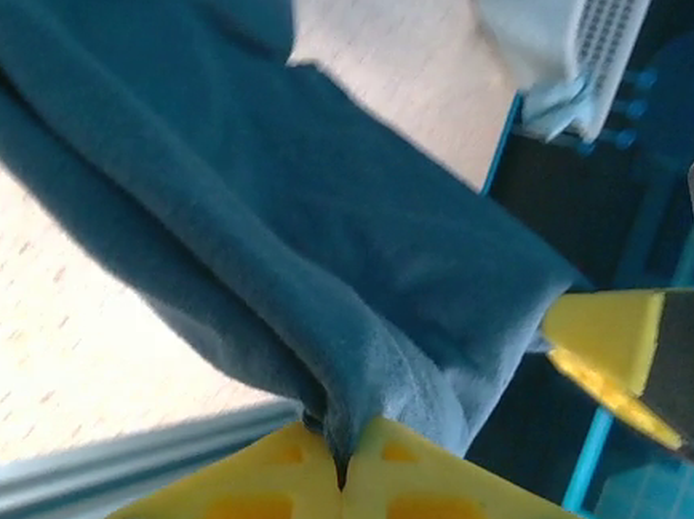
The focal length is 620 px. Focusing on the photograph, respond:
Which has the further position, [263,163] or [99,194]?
[263,163]

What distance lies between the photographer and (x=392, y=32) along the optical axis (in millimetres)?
450

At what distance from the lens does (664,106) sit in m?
0.715

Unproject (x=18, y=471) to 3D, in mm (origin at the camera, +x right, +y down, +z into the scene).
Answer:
(-155, 100, 294)

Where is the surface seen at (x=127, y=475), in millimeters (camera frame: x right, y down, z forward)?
(-128, 125, 363)

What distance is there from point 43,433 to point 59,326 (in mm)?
56

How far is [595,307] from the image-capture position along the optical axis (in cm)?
21.7

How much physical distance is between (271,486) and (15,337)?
0.239m

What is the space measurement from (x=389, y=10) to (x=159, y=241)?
362mm

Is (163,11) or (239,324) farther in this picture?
(163,11)

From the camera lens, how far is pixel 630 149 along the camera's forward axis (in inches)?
28.64

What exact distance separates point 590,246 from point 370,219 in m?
0.579

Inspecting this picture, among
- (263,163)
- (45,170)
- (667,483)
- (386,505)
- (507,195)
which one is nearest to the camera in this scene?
(386,505)

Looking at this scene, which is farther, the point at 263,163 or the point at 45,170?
the point at 263,163

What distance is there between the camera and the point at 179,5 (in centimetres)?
24.9

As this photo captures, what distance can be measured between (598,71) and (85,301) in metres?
0.617

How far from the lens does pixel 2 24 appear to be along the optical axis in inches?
5.74

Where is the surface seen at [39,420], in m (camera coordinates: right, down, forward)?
(-0.146, 0.077, 0.295)

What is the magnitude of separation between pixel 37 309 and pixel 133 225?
17.4cm

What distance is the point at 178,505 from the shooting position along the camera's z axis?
67mm

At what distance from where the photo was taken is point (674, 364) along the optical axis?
0.679ft

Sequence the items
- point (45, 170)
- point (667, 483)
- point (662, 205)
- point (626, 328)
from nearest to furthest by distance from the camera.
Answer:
point (45, 170)
point (626, 328)
point (667, 483)
point (662, 205)

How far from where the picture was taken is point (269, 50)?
0.292 meters
